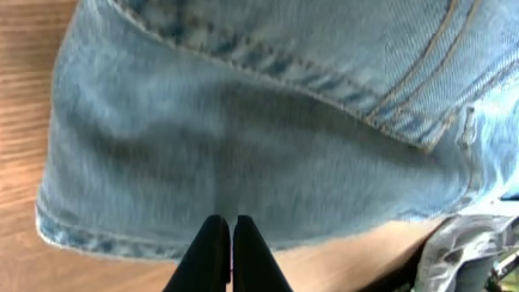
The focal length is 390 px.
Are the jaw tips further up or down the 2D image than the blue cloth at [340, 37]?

Down.

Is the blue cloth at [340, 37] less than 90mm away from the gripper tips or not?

Yes.

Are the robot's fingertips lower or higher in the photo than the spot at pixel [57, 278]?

Higher.

